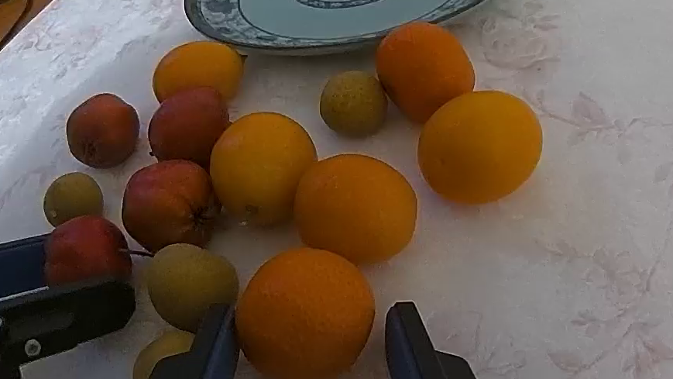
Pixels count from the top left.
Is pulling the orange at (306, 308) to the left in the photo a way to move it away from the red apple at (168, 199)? no
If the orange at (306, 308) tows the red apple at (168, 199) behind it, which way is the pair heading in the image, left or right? right
